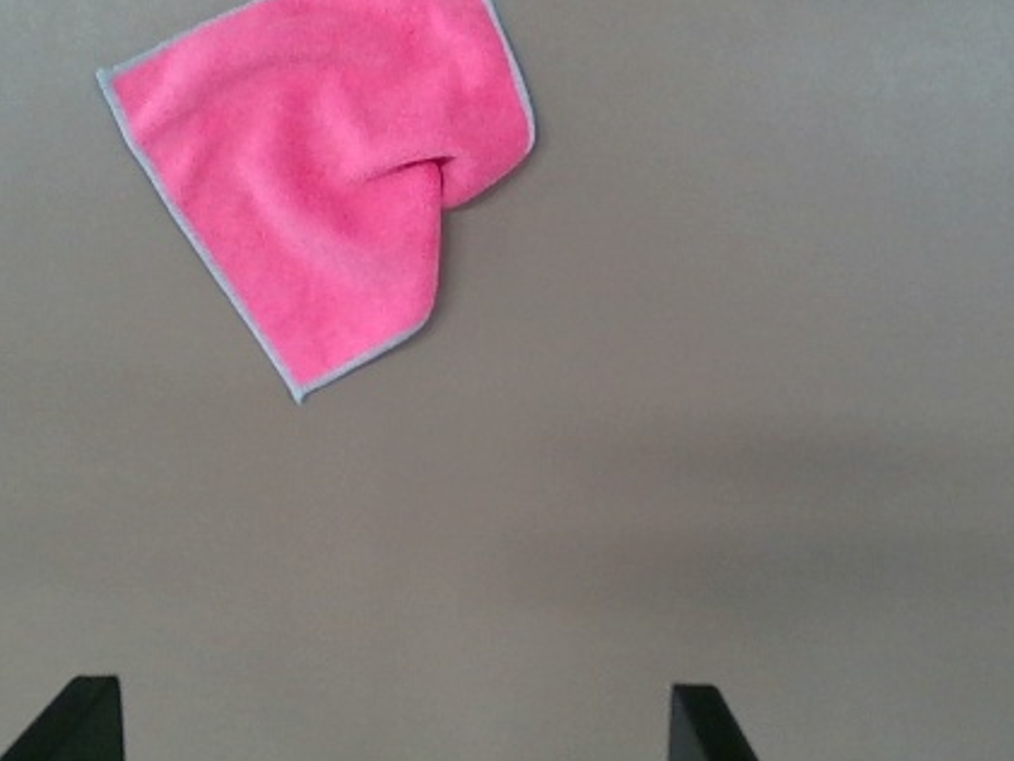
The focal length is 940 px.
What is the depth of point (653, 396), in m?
0.60
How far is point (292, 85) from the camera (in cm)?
55.7
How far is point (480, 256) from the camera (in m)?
0.58
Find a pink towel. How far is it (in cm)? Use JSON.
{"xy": [307, 131], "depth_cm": 56.2}
